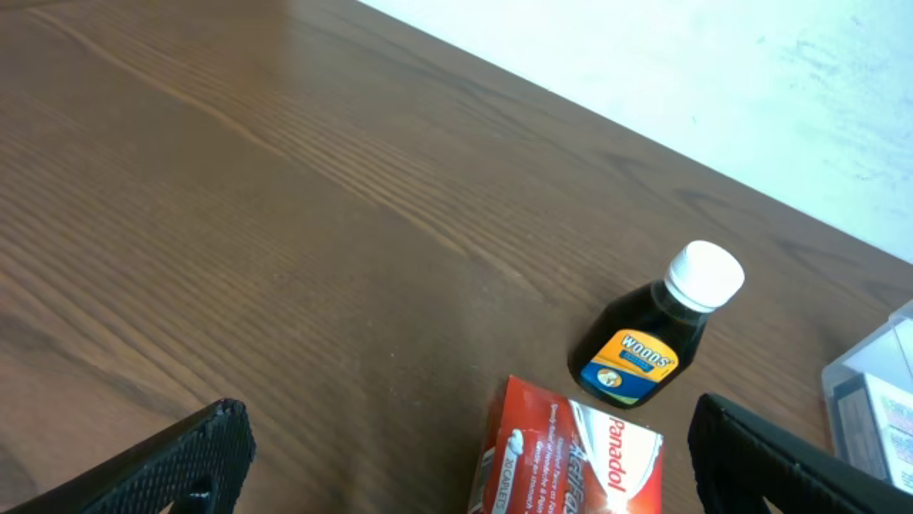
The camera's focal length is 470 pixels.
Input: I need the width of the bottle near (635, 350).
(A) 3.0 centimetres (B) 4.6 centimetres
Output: B
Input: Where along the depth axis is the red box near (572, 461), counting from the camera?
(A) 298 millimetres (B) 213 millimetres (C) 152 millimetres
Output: B
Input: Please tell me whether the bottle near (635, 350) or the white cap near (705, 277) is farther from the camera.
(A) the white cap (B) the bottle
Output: B
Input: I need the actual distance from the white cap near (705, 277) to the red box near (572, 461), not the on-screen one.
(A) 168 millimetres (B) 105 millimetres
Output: B
